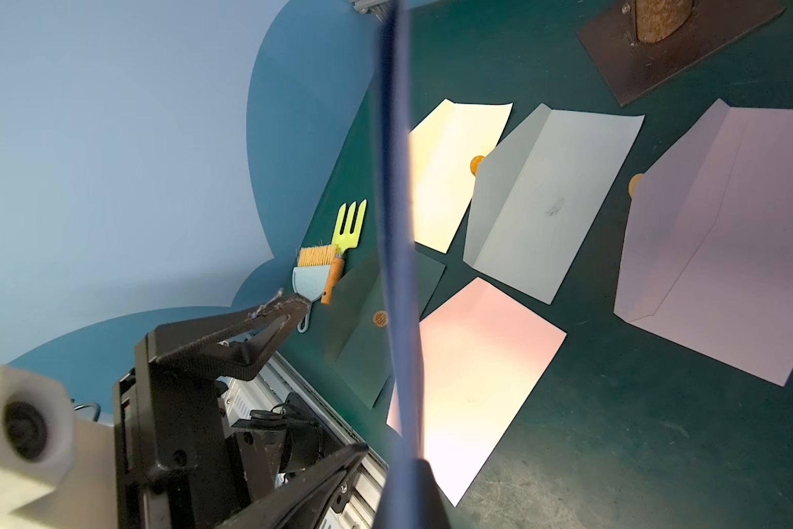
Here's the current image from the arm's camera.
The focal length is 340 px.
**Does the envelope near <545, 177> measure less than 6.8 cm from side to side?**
No.

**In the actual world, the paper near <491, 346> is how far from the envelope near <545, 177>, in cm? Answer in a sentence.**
In the real scene, the paper near <491, 346> and the envelope near <545, 177> are separated by 20.9 cm, point to point.

